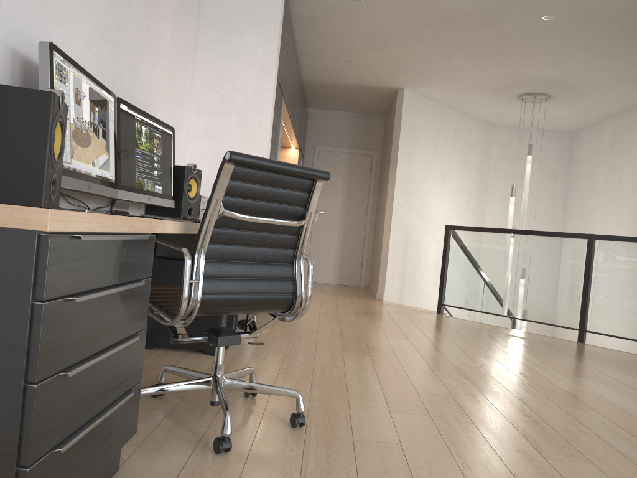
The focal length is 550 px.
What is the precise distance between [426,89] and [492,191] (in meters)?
2.39

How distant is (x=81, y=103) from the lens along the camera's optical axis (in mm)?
2029

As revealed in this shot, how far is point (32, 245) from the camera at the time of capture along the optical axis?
3.29 ft

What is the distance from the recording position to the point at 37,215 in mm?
1003

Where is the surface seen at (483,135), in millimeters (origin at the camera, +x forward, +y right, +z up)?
(8335, 2486, 1556)

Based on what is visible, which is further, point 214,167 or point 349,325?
point 349,325

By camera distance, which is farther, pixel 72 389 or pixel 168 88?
pixel 168 88

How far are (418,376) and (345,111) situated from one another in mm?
6047

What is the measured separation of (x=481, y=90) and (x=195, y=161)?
13.6ft

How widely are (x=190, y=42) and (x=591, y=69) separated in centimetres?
410

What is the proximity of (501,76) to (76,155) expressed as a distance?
5271mm

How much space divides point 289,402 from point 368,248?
20.4 feet

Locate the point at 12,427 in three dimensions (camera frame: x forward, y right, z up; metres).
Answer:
(1.01, -0.56, -0.34)

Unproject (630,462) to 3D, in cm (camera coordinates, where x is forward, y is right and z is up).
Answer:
(211, 119, -85)

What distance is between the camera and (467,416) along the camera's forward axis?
248 centimetres

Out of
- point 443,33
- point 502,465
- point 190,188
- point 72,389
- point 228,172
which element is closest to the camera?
point 72,389

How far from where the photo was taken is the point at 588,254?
5.06 meters

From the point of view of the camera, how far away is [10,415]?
3.30ft

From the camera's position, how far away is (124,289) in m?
1.38

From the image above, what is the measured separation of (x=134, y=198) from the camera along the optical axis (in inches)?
104

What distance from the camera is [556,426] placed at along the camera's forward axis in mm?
2474

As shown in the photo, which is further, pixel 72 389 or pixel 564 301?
pixel 564 301

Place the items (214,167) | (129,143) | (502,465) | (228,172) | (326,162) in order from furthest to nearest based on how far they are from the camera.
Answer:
(326,162) → (214,167) → (129,143) → (502,465) → (228,172)
